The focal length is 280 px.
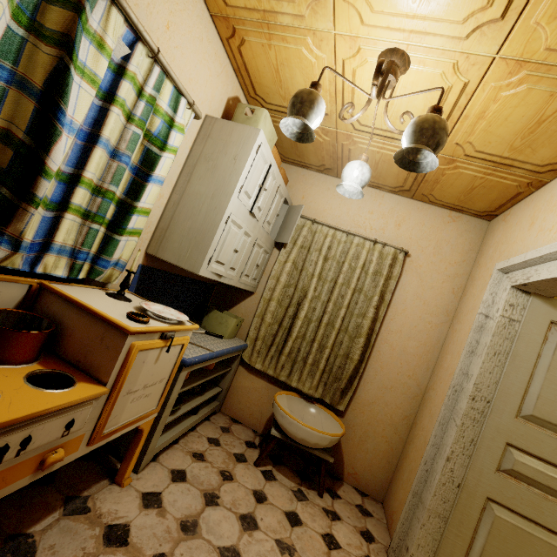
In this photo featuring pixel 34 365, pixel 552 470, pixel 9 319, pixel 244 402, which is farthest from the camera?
pixel 244 402

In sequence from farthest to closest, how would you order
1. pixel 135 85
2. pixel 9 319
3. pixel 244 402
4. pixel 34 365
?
pixel 244 402 > pixel 135 85 > pixel 9 319 > pixel 34 365

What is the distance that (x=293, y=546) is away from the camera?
1.78m

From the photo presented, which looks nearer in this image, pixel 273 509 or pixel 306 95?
pixel 306 95

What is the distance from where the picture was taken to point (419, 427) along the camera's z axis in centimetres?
250

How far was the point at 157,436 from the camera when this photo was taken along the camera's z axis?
188 centimetres

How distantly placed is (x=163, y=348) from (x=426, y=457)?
2009 mm

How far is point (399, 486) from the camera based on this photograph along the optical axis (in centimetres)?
241

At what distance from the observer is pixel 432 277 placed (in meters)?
2.82

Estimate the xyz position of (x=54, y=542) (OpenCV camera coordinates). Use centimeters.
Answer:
(-103, 121, 128)

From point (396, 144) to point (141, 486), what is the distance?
120 inches

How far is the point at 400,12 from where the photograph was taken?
4.41 ft

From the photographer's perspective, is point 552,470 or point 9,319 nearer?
point 9,319

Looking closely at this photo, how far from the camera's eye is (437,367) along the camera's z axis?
104 inches

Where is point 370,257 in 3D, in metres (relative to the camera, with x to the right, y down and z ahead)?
(0.95, -0.22, 2.89)

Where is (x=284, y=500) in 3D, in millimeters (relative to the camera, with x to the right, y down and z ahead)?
(43, 1706, 2137)

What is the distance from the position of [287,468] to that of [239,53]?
3.42 metres

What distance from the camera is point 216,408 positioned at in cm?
291

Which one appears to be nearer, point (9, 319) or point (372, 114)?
point (9, 319)

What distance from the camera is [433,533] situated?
1.83 meters

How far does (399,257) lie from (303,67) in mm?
1853

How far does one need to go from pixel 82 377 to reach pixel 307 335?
2090 mm

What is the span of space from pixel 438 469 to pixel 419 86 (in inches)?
98.4
